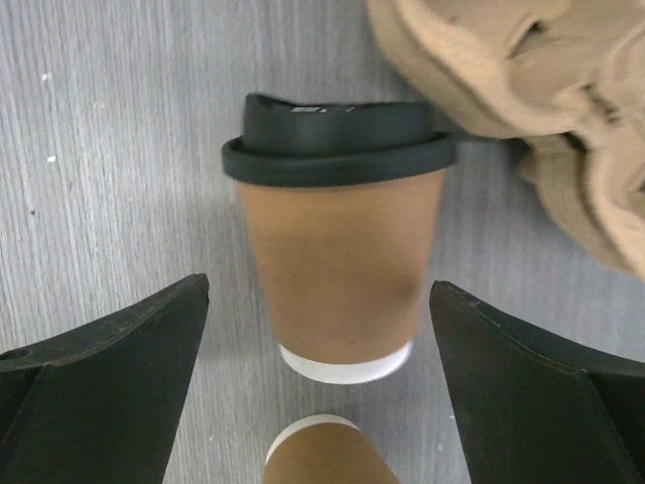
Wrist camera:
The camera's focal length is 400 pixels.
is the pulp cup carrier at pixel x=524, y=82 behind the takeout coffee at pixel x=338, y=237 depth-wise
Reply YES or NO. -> YES
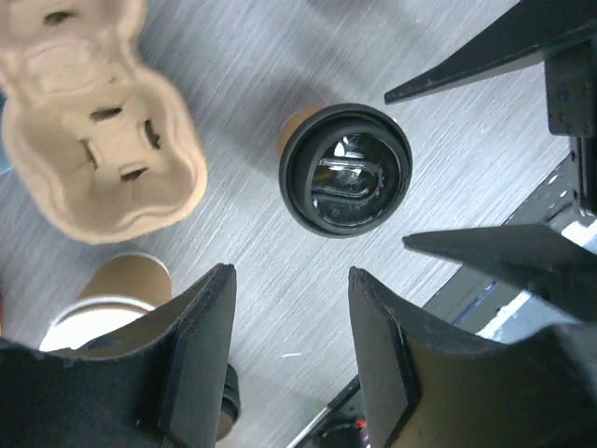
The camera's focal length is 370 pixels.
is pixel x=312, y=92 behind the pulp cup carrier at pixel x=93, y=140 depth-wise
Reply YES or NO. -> YES
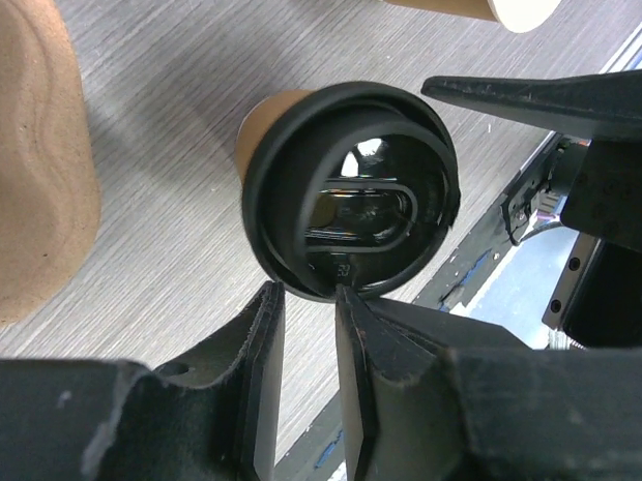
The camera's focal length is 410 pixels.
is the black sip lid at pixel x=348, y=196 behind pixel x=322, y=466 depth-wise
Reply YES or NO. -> NO
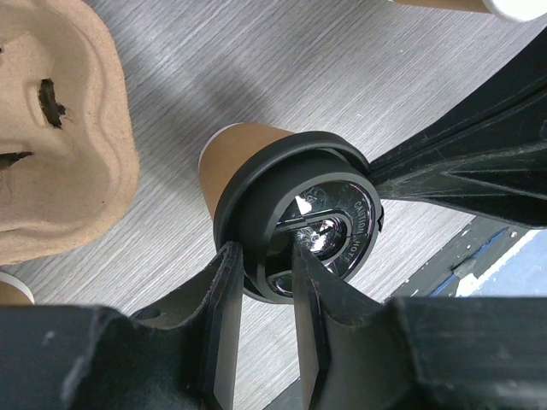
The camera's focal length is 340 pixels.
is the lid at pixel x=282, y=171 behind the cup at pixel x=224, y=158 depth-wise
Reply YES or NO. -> NO
